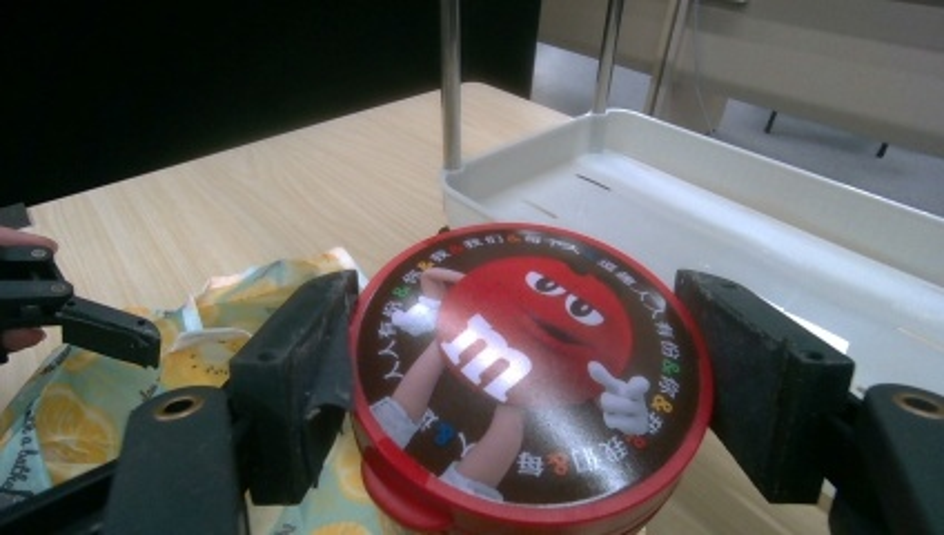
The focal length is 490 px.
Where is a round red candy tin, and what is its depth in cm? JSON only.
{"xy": [533, 411], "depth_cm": 7.6}
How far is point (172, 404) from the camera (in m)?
0.064
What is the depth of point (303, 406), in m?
0.070
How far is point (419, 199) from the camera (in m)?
0.447
